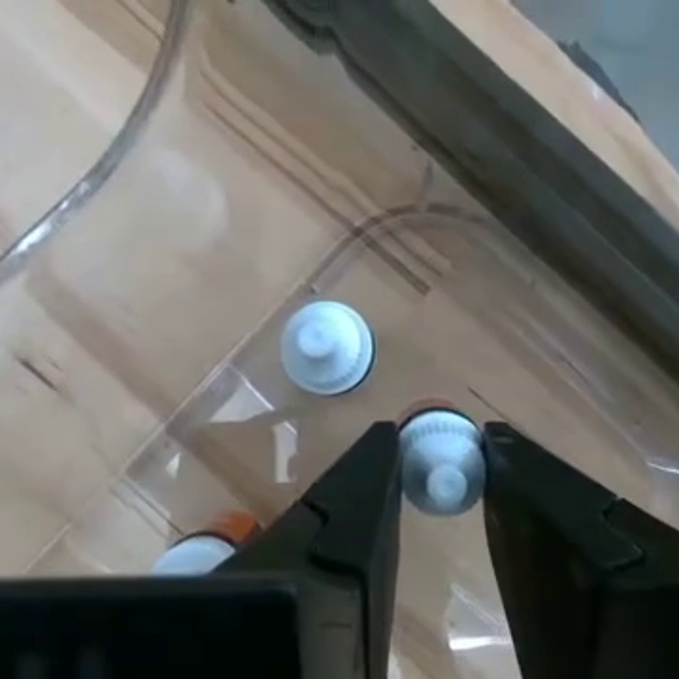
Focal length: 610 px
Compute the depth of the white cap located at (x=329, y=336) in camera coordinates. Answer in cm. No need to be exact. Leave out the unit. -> 10
